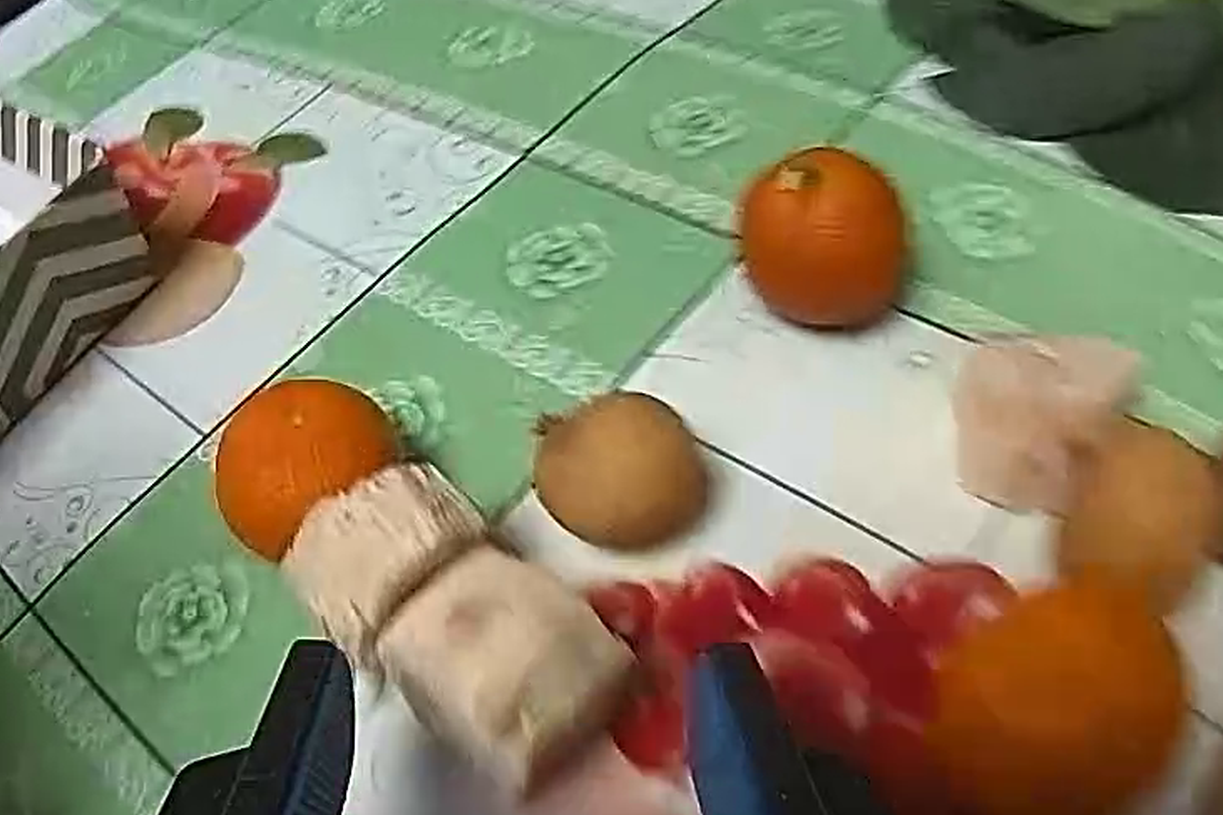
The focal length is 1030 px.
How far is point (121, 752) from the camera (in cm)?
15.2
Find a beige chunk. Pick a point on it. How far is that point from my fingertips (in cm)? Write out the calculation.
Where the fingertips would meet: pixel (512, 698), depth ≈ 12.9 cm
Beige chunk: pixel (499, 655), depth ≈ 12.3 cm
Forward = object depth - fingertip depth = 12.3 - 12.9 = -0.6 cm
Right of the fingertips ≈ -0.2 cm
Down from the fingertips ≈ -0.7 cm
Distance = sqrt(forward^2 + right^2 + down^2) = sqrt((-0.6)^2 + (-0.2)^2 + (-0.7)^2) = 0.9 cm
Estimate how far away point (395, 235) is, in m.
0.221
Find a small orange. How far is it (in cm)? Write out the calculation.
Position in the image: (295, 442)
Edges: (221, 514), (362, 394)
Apparent size = sqrt((362 - 221)^2 + (514 - 394)^2) = 185 px
Actual size ≈ 3.0 cm
Distance from the camera = focal length * actual size / apparent size = 1030 * 3.0 / 185 = 16.7 cm
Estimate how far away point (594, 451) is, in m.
0.150
